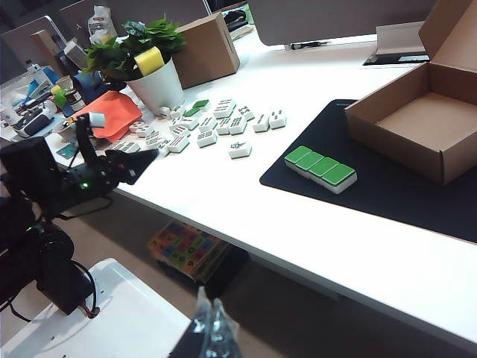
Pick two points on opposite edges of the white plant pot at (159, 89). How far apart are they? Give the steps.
True span ≈ 13.4 cm
Edges: (141, 99), (179, 80)
Apparent span = √((179 − 141)² + (99 − 80)²) = 42 px
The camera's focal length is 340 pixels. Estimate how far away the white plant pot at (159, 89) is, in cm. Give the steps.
Distance = focal length × true span / apparent span = 340 × 13.4 / 42 = 108.5 cm
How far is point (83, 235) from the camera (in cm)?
209.3
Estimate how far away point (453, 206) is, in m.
0.44
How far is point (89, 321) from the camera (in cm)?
54.0
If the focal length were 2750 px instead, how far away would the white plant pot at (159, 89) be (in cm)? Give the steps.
Distance = focal length × true span / apparent span = 2750 × 13.4 / 42 = 877.4 cm
